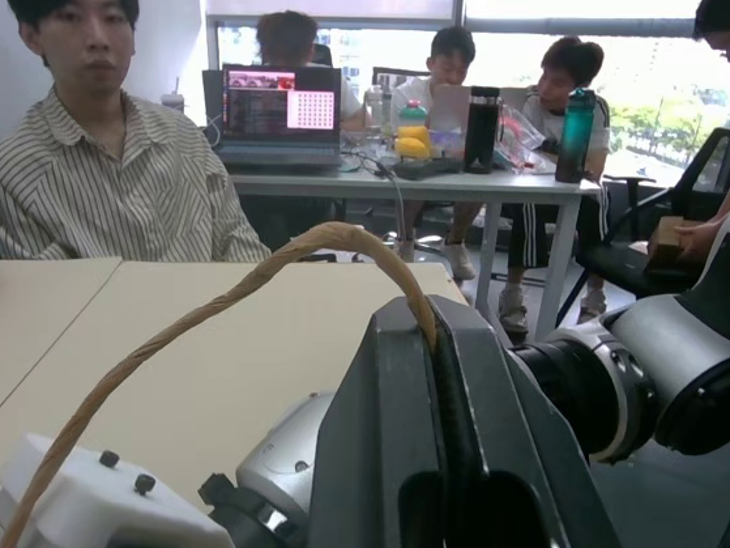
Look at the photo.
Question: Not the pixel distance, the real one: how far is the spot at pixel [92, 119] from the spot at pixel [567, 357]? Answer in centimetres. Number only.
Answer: 90.7

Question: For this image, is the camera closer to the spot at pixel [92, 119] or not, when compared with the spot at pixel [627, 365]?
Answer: nope

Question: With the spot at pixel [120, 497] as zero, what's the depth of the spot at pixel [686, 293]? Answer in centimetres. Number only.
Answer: 16.5

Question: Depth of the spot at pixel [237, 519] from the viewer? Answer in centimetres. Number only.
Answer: 19.4

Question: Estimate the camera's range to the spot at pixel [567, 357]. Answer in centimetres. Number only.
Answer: 27.3

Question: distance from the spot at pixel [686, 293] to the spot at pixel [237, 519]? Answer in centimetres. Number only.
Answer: 26.9

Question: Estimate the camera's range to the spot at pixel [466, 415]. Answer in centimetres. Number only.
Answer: 6.4

